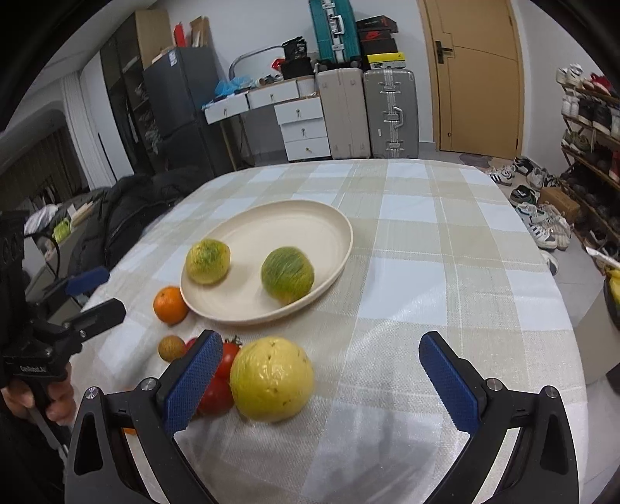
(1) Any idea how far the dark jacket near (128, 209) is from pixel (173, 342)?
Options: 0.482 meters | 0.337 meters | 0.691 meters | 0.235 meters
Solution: 0.691 meters
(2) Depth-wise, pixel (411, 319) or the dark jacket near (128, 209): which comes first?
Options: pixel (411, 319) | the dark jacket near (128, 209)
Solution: pixel (411, 319)
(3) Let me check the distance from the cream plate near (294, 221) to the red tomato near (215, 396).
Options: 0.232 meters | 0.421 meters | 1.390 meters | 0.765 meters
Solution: 0.232 meters
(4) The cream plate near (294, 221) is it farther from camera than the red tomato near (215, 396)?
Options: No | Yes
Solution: Yes
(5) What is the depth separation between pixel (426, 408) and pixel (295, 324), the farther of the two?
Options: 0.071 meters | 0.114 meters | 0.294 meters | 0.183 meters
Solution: 0.071 meters
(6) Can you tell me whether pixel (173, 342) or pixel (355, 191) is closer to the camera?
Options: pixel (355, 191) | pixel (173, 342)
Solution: pixel (173, 342)
